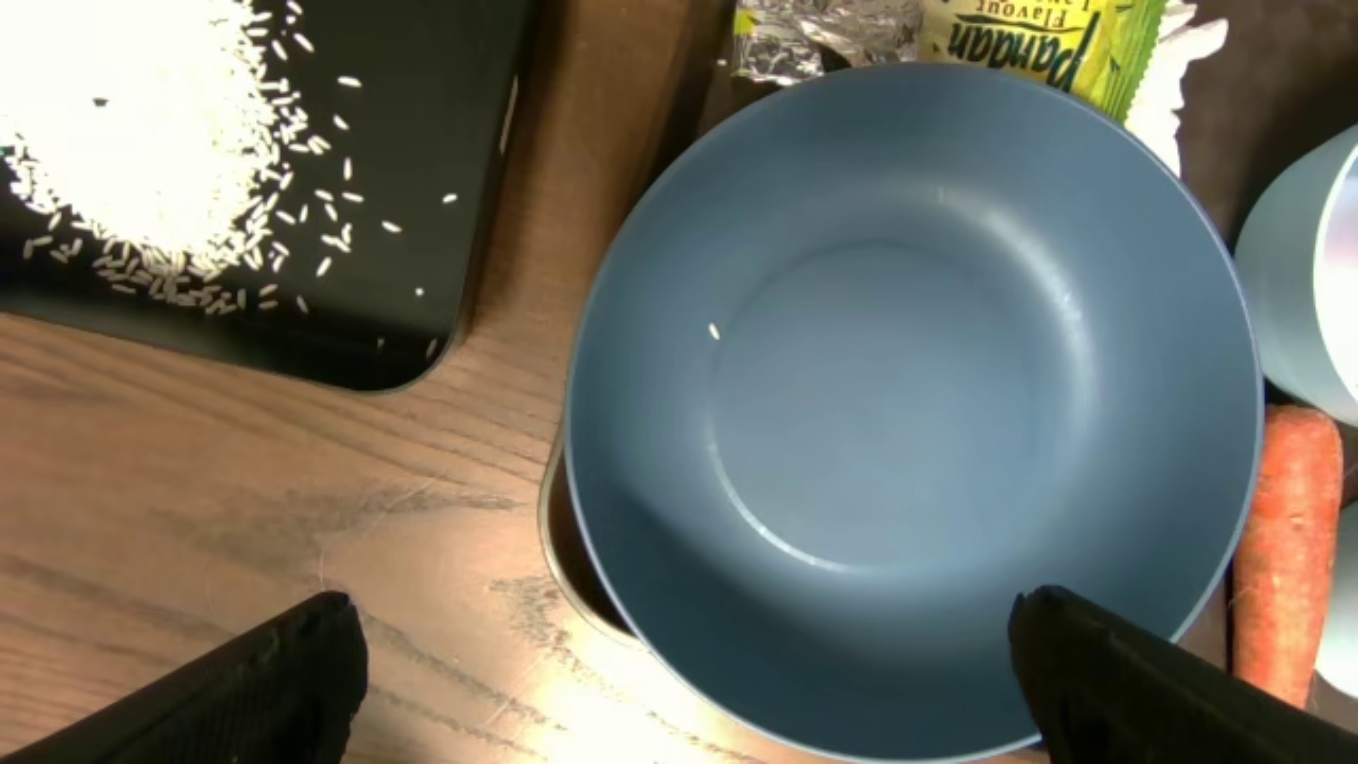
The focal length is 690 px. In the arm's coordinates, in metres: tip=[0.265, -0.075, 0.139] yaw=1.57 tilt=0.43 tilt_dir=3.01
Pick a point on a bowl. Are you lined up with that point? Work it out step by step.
Bowl: at (1299, 234)
Spot straight below the gripper: (657, 472)
Gap right in the picture: about 0.194 m
Gap up in the picture: about 0.076 m
Picture right, in the arm's axes = (cos(yaw), sin(yaw)) = (cos(1.57), sin(1.57)) = (0.001, 1.000)
Picture up, in the arm's axes = (-sin(yaw), cos(yaw)) = (-1.000, 0.001)
Move = gap right * picture right + gap up * picture up = 0.194 * (0.001, 1.000) + 0.076 * (-1.000, 0.001) = (-0.076, 0.194) m
Goal = tip + move = (0.265, -0.075) + (-0.076, 0.194) = (0.189, 0.119) m
Distance to move = sqrt((-0.076)^2 + 0.194^2) = 0.208 m
Lined up (within 0.02 m)? 0.208 >= 0.02, so no
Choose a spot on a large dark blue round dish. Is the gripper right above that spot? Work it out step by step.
Large dark blue round dish: at (917, 395)
Spot straight below the gripper: (657, 472)
Gap right in the picture: about 0.091 m
Gap up in the picture: about 0.025 m
Picture right, in the arm's axes = (cos(yaw), sin(yaw)) = (cos(1.57), sin(1.57)) = (0.001, 1.000)
Picture up, in the arm's axes = (-sin(yaw), cos(yaw)) = (-1.000, 0.001)
Move = gap right * picture right + gap up * picture up = 0.091 * (0.001, 1.000) + 0.025 * (-1.000, 0.001) = (-0.025, 0.091) m
Goal = tip + move = (0.265, -0.075) + (-0.025, 0.091) = (0.240, 0.016) m
Distance to move = sqrt((-0.025)^2 + 0.091^2) = 0.094 m
Lined up (within 0.02 m)? 0.094 >= 0.02, so no
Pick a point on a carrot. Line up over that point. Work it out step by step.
Carrot: at (1284, 554)
Spot straight below the gripper: (657, 472)
Gap right in the picture: about 0.209 m
Gap up in the picture: about -0.027 m
Picture right, in the arm's axes = (cos(yaw), sin(yaw)) = (cos(1.57), sin(1.57)) = (0.001, 1.000)
Picture up, in the arm's axes = (-sin(yaw), cos(yaw)) = (-1.000, 0.001)
Move = gap right * picture right + gap up * picture up = 0.209 * (0.001, 1.000) + (-0.027) * (-1.000, 0.001) = (0.027, 0.209) m
Goal = tip + move = (0.265, -0.075) + (0.027, 0.209) = (0.292, 0.134) m
Distance to move = sqrt(0.027^2 + 0.209^2) = 0.211 m
Already lined up (within 0.02 m)? 0.211 >= 0.02, so no
